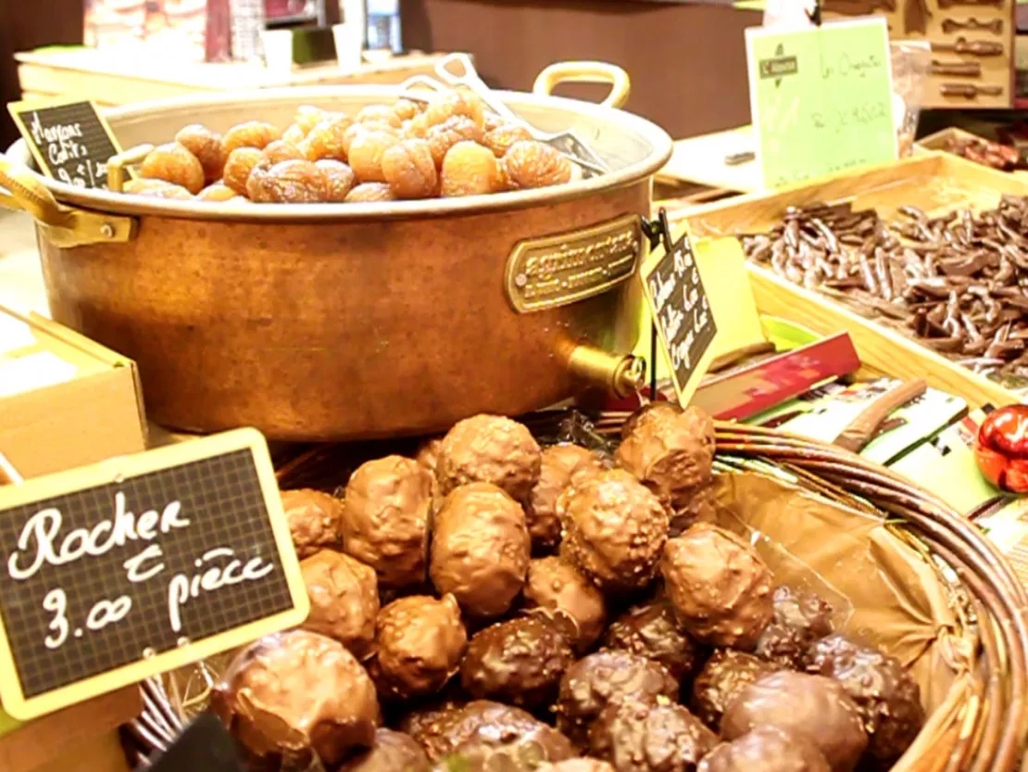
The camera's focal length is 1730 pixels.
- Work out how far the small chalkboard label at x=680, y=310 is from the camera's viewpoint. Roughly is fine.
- 91 centimetres
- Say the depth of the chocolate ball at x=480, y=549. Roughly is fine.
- 79 centimetres
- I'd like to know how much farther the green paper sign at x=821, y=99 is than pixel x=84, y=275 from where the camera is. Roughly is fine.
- 58 centimetres
